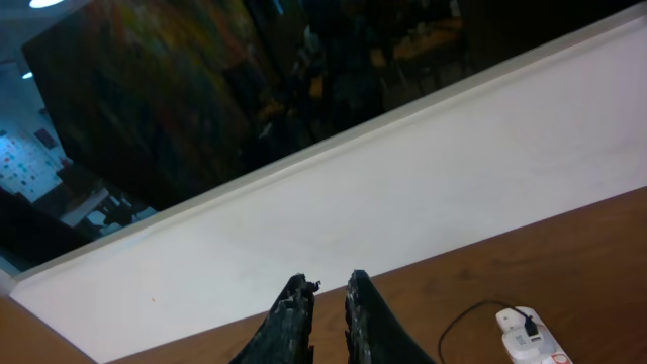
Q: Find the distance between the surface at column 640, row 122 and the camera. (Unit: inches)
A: About 25.4 inches.
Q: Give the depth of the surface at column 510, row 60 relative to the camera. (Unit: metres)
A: The depth is 0.633 metres.
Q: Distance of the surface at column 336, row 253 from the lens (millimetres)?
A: Somewhere near 805 millimetres.
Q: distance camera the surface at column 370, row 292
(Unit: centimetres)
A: Estimated at 8.0 centimetres.
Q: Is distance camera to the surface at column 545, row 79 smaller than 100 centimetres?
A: Yes
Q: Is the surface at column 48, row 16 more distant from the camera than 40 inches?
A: No
